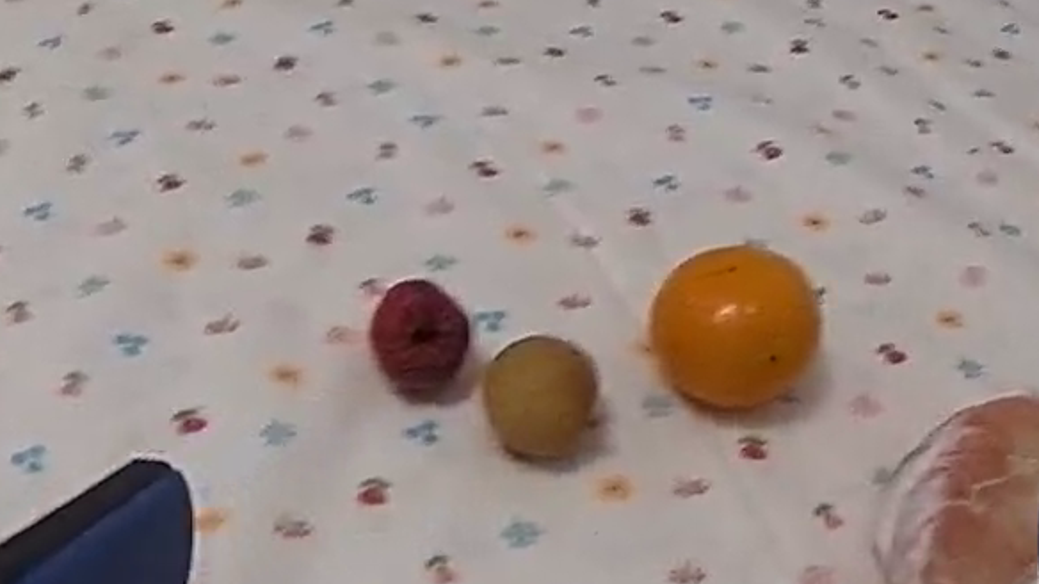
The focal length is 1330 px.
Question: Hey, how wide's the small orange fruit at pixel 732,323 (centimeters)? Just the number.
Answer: 4.0

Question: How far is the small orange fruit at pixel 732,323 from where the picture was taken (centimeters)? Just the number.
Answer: 30.2

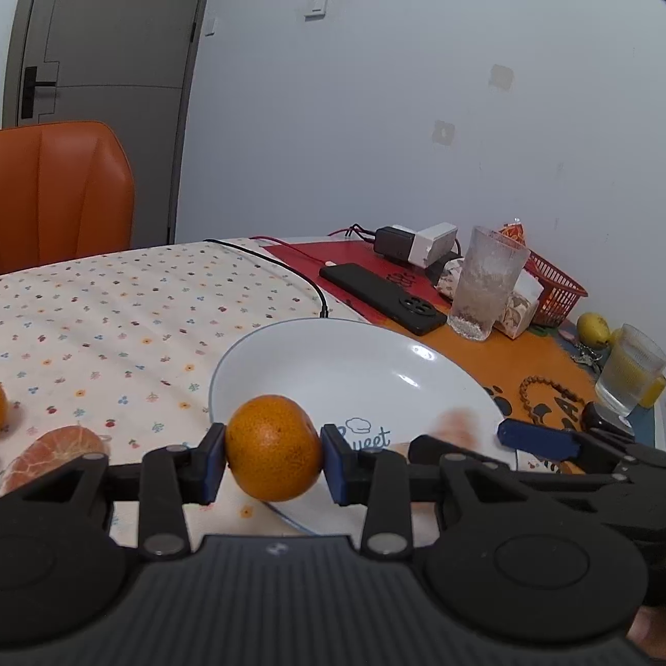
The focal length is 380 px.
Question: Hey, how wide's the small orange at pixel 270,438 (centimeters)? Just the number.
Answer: 3.3

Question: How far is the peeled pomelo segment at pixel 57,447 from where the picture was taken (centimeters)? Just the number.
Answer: 18.6

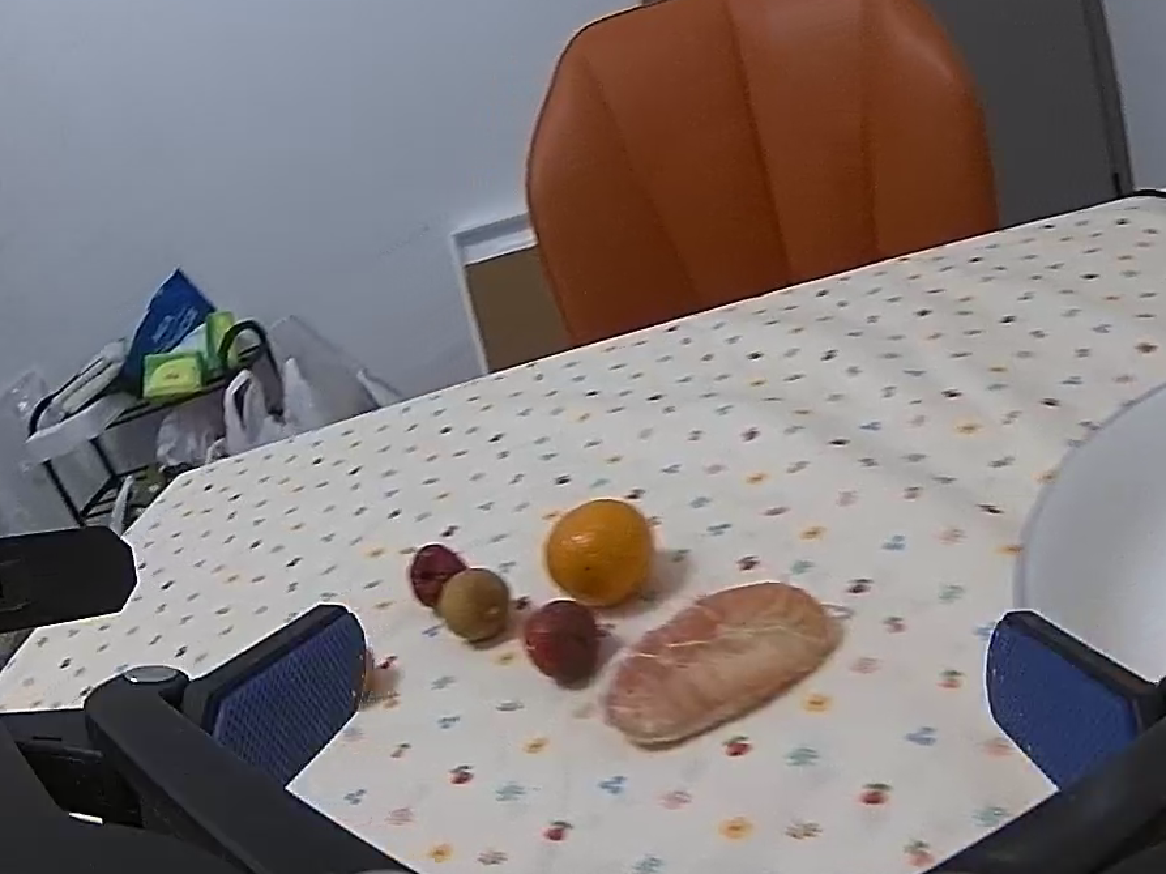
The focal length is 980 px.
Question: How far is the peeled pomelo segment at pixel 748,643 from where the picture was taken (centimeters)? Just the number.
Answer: 28.6

